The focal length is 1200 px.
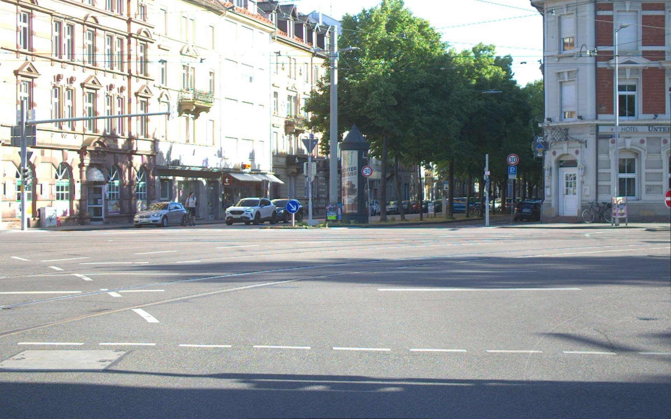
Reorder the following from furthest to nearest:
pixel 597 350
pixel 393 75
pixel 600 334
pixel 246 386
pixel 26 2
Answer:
pixel 393 75, pixel 26 2, pixel 600 334, pixel 597 350, pixel 246 386

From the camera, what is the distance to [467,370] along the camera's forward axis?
32.4 ft

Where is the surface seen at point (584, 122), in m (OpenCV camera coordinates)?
(12.17, -3.98, 58.09)

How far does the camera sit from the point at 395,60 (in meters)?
71.0

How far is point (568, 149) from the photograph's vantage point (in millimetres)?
59036

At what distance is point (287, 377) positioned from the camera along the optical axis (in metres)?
9.27

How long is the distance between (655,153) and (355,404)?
169 feet

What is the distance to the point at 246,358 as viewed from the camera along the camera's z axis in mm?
10064

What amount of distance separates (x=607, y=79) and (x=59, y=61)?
2855 cm

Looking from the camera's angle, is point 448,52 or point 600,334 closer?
point 600,334

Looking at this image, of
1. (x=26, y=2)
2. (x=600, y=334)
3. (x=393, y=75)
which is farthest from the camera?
(x=393, y=75)

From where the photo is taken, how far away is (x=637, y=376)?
31.9ft

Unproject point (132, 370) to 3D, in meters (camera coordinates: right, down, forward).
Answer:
(-1.55, 1.27, 9.26)

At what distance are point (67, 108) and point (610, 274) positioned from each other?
4989cm

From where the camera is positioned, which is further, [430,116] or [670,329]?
[430,116]

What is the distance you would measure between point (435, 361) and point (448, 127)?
5946 cm

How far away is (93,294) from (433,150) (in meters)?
64.6

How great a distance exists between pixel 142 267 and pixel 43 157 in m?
42.8

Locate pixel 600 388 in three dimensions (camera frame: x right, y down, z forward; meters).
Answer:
(2.03, 1.38, 9.09)

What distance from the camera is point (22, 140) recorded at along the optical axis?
59.9 m

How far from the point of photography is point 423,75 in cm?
6831

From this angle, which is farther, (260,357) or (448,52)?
(448,52)

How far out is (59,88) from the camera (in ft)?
210
